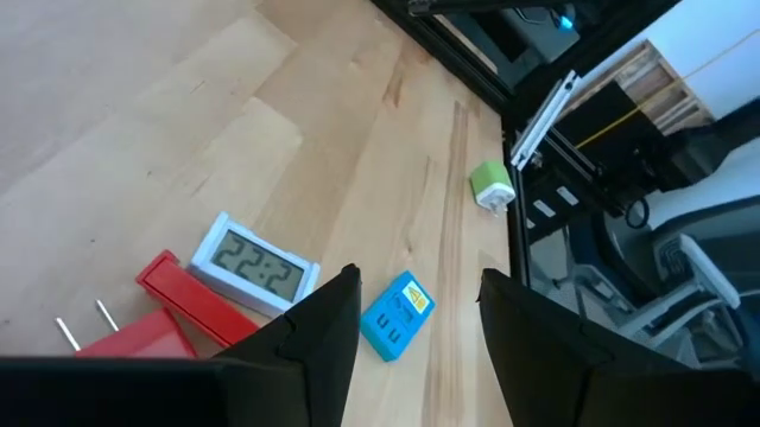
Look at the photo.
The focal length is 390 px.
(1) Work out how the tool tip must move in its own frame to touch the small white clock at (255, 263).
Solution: left: 7.8 cm, down: 3.7 cm, forward: 8.6 cm
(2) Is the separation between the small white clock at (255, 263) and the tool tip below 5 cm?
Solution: no
